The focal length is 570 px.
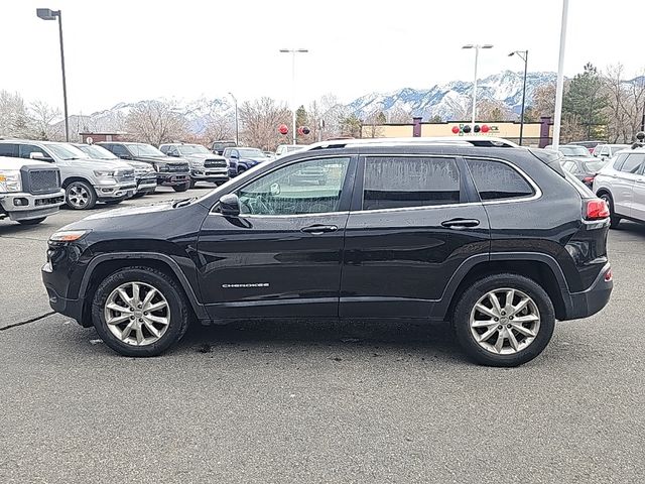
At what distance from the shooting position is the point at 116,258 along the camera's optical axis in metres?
4.61

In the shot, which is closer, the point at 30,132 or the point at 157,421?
the point at 157,421

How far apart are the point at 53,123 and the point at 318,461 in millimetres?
79383

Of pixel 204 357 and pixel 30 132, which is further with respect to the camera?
pixel 30 132

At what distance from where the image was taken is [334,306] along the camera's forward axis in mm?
4578

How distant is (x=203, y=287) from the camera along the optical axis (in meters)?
4.59

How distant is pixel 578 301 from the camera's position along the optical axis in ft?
14.7

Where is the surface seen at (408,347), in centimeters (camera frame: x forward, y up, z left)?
(497, -91, -75)

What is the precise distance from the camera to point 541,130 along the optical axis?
5931 centimetres

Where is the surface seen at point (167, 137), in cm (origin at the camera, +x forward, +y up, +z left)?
(5819, 1056, 1567)

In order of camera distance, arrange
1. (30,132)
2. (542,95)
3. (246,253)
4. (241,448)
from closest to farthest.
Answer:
1. (241,448)
2. (246,253)
3. (30,132)
4. (542,95)

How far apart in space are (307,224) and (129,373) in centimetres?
178

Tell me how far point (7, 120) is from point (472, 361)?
6718 centimetres

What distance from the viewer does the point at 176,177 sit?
20.3 meters

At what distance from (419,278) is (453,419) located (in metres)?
1.18

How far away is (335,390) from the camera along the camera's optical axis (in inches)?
161

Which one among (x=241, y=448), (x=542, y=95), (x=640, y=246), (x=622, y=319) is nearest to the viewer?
(x=241, y=448)

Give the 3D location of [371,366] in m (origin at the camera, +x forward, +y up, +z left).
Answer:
(4.53, -0.98, -0.39)

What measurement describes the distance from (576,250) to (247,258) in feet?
8.38

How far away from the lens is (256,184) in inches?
182

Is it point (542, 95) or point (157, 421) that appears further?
point (542, 95)

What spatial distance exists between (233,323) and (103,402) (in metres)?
1.79

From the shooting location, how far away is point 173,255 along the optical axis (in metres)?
4.55
